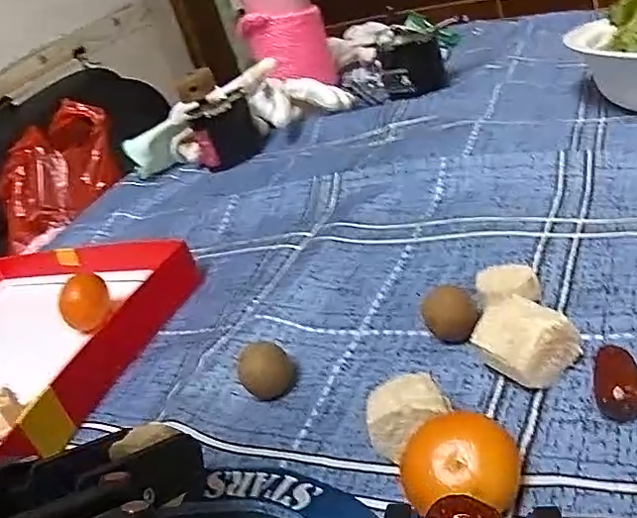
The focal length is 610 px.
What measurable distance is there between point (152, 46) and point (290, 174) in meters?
1.460

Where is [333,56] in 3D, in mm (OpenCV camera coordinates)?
(7, -205, 597)

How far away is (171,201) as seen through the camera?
460 millimetres

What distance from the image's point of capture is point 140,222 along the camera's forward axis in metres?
0.448

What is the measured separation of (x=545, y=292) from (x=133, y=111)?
136.6 centimetres

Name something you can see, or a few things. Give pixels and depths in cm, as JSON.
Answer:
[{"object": "loose orange", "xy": [460, 464], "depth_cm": 13.7}]

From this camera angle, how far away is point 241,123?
47.2 cm

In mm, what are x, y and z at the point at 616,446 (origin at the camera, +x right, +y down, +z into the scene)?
(81, 51, 146)

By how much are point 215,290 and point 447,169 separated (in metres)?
0.140

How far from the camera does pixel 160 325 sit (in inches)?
11.76

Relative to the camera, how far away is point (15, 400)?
0.268m

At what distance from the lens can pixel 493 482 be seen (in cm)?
13.3

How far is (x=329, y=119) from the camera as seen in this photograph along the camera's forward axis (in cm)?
47.9

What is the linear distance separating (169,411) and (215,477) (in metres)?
0.048

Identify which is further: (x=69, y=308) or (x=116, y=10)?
(x=116, y=10)

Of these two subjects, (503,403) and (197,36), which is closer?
(503,403)

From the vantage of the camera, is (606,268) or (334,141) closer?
(606,268)

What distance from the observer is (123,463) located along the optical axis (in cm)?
14.8
